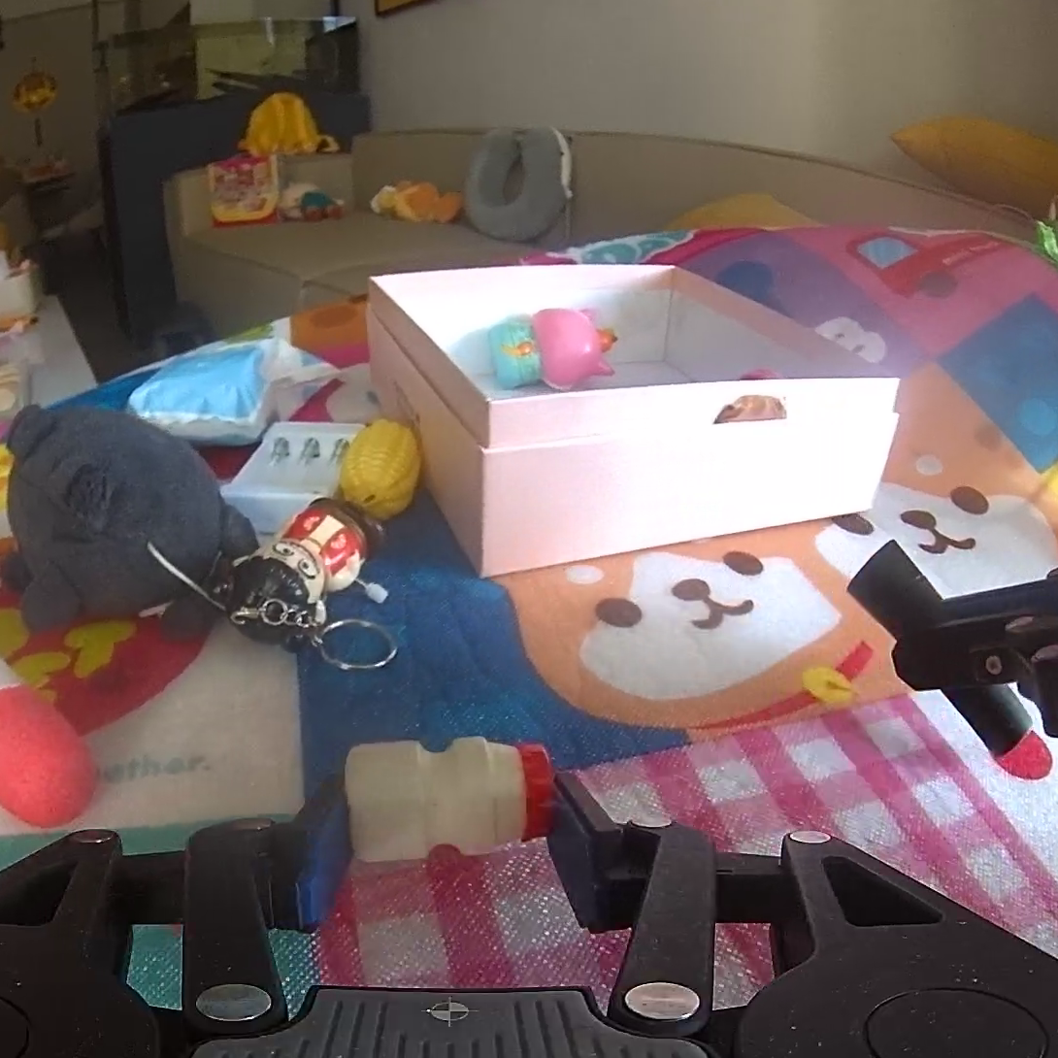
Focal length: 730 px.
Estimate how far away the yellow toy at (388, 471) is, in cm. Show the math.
Real size ≈ 3.3 cm
Edges: (340, 461), (421, 479)
Apparent size = √((421 - 340)² + (479 - 461)²) = 83 px
Depth = focal length · real size / apparent size = 730 · 3.3 / 83 = 29.0 cm
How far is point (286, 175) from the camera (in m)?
1.951
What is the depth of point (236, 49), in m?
2.111
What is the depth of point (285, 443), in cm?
32.8
